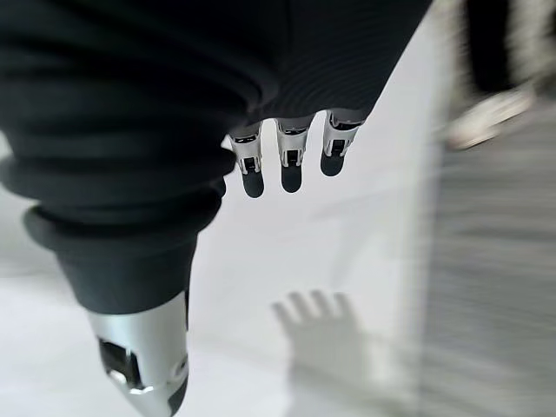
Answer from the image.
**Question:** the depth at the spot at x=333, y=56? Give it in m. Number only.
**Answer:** 0.065

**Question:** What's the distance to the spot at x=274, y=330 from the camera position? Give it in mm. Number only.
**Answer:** 274

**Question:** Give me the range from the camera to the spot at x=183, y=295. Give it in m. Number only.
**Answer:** 0.075

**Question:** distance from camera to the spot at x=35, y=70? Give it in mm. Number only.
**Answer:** 39

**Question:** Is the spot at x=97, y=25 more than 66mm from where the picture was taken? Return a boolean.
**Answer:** False

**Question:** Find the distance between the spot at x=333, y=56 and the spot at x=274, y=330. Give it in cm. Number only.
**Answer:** 25.5

